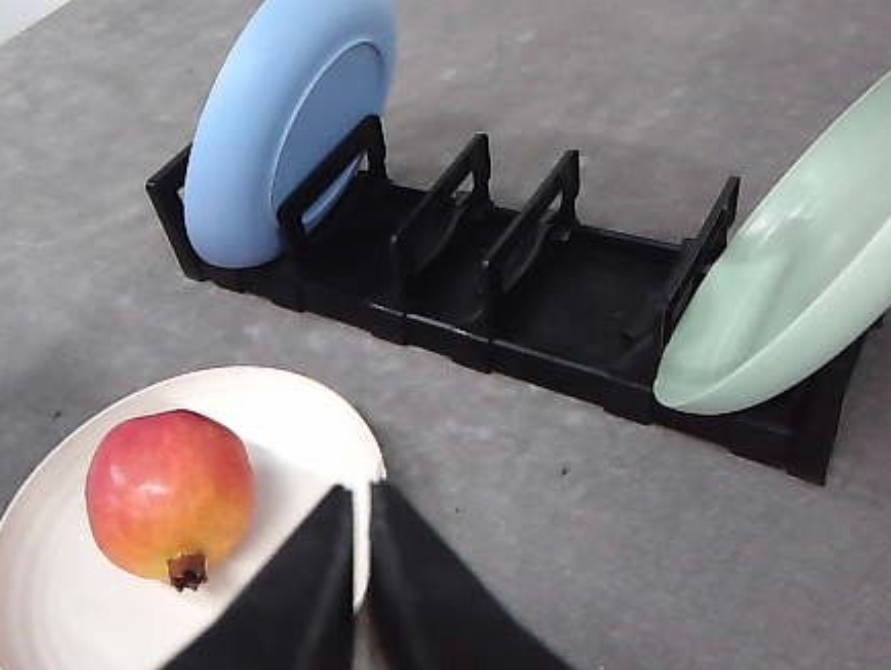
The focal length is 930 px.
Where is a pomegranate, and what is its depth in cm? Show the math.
Position in the image: (169, 479)
Endpoints: (141, 574), (196, 414)
Size in pixels = sqrt((196 - 141)^2 + (574 - 414)^2) = 169 px
Physical size ≈ 7.5 cm
Depth = focal length * physical size / size in pixels = 930 * 7.5 / 169 = 41.3 cm
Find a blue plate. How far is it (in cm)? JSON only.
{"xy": [306, 68], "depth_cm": 48.5}
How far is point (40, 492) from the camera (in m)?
0.486
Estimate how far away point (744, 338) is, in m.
0.457
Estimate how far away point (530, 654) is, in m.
0.072
